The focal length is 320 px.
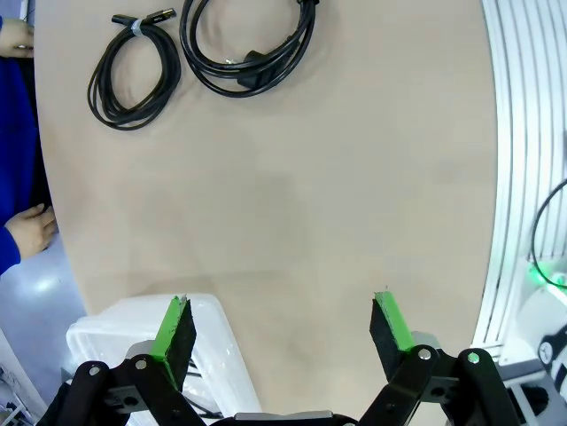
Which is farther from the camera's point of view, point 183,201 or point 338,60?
point 183,201

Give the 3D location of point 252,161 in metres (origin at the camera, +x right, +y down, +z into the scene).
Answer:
(-0.032, -0.062, 0.338)

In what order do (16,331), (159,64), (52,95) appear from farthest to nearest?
(16,331) → (52,95) → (159,64)

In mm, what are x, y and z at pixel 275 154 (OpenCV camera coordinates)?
(-6, -67, 331)

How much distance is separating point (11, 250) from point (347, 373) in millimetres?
627

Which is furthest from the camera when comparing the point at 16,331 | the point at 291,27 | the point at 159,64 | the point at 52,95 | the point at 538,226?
the point at 16,331

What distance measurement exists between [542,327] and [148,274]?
649 mm

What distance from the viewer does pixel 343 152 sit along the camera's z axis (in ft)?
1.045

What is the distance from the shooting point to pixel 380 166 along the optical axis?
1.037ft

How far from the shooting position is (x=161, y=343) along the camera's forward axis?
0.105 metres

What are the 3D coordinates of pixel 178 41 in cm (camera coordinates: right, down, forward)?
(-11.5, -19.9, 30.8)

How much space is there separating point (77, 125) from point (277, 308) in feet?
1.187

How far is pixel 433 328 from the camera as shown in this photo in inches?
14.28

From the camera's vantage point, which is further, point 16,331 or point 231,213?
point 16,331

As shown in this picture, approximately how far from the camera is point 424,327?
1.195 feet

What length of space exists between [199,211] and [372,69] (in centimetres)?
24.6

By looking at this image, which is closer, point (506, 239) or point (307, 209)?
point (307, 209)

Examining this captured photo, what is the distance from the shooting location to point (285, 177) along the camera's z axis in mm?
337

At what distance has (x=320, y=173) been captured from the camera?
330mm

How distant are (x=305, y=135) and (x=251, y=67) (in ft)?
0.290

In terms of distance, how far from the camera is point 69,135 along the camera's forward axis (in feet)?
1.206

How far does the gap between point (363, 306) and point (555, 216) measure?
40.8 centimetres

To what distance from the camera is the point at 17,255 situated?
1.533 ft
